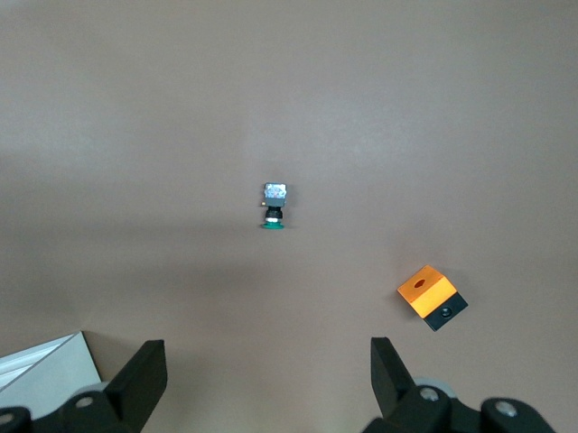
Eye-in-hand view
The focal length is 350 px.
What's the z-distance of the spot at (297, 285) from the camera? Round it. The camera is 25 in from the spot at (297, 285).
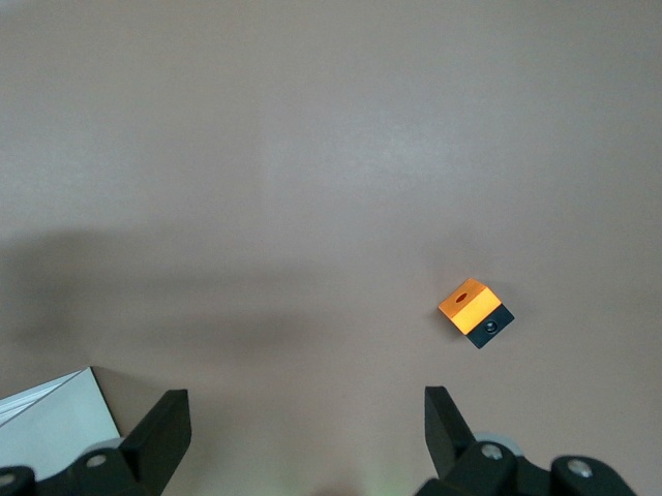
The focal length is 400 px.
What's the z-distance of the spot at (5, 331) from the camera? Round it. The camera is 26 in from the spot at (5, 331).
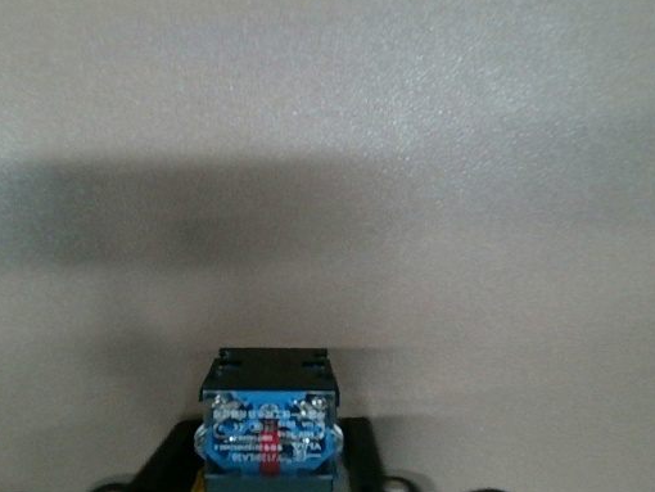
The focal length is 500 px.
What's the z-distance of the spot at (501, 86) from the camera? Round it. The camera is 5 in from the spot at (501, 86).
